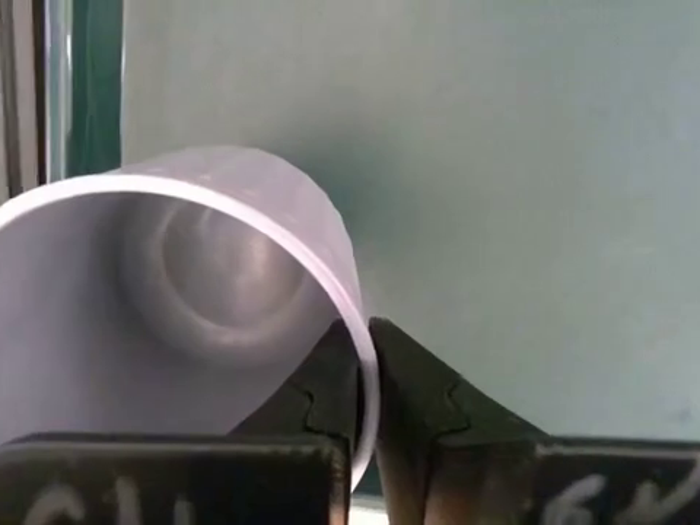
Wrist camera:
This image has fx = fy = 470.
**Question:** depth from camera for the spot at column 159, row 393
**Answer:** 135 mm.

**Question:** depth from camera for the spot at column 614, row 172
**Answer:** 203 mm.

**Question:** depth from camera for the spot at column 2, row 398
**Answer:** 96 mm.

